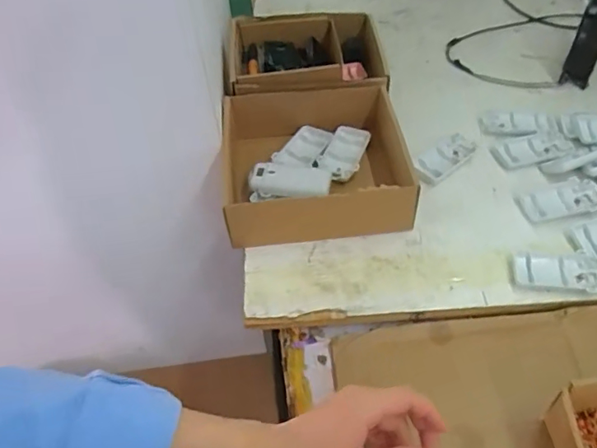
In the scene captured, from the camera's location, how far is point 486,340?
19.73 inches

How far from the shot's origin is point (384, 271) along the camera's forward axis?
54.5 centimetres

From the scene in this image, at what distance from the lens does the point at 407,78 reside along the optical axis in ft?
2.476

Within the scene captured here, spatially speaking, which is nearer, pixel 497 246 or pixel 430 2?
pixel 497 246

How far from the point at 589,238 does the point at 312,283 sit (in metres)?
0.300

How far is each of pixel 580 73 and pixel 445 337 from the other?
472 mm

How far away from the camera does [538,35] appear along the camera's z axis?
81.0 centimetres

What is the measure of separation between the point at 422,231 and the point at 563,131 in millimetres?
258

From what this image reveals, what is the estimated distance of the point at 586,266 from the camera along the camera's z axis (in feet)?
1.728

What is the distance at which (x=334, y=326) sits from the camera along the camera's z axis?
1.745 ft

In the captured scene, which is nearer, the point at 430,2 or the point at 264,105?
the point at 264,105

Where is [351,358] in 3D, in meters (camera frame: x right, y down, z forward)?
(0.051, 0.130, 0.506)

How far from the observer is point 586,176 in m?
0.601

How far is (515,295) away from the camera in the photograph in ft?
1.692

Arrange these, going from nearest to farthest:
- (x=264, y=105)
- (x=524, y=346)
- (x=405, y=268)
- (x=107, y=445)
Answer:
(x=107, y=445) < (x=524, y=346) < (x=405, y=268) < (x=264, y=105)

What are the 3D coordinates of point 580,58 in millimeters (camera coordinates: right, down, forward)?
(400, -236, 722)

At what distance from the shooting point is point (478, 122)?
68.6 cm

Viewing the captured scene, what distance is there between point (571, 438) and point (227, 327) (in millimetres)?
600

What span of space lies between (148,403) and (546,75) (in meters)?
0.685

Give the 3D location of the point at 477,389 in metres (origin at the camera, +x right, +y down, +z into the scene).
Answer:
(0.165, 0.153, 0.476)

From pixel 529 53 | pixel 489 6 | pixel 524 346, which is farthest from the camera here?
pixel 489 6

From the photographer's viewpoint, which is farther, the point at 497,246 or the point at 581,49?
the point at 581,49

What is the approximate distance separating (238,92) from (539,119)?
0.396 m
